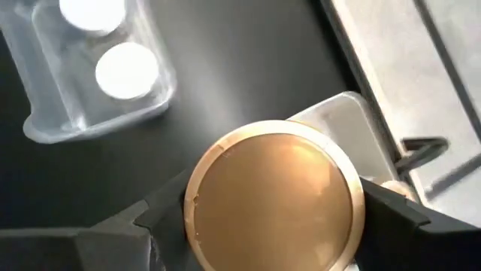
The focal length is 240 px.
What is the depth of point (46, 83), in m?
0.262
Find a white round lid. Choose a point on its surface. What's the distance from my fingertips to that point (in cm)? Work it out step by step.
Where the fingertips would meet: at (265, 178), depth ~ 10.9 cm
White round lid: at (128, 66), depth ~ 20.6 cm
Ahead = object depth - fingertip depth = 20.6 - 10.9 = 9.7 cm
Right of the fingertips ~ -10.8 cm
Down from the fingertips ~ -7.9 cm
Distance = sqrt(ahead**2 + right**2 + down**2) = sqrt(9.7**2 + (-10.8)**2 + (-7.9)**2) = 16.5 cm
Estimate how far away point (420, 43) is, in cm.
49.9
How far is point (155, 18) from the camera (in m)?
0.327
